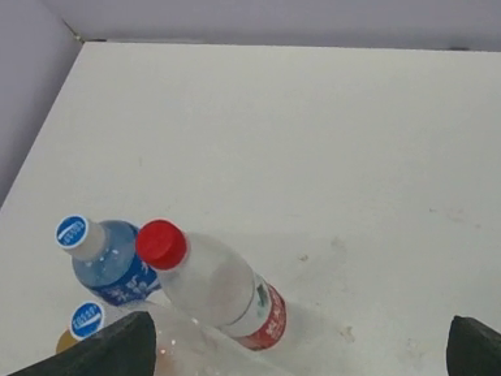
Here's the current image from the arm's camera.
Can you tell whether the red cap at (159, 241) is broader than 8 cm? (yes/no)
No.
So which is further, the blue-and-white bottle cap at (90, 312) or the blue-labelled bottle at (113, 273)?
The blue-labelled bottle.
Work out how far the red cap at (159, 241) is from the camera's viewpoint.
Approximately 37.5 cm.
